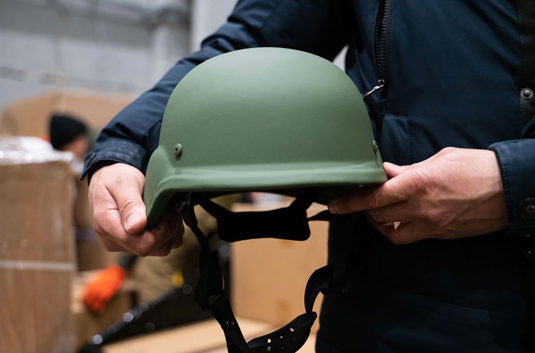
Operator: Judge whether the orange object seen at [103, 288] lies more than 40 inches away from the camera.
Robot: yes
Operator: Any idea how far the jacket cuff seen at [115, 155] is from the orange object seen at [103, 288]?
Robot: 43.1 inches
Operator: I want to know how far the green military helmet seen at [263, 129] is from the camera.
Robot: 33.1 inches
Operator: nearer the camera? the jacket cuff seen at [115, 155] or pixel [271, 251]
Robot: the jacket cuff seen at [115, 155]
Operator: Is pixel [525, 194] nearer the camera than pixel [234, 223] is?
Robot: yes
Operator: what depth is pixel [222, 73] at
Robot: 34.4 inches
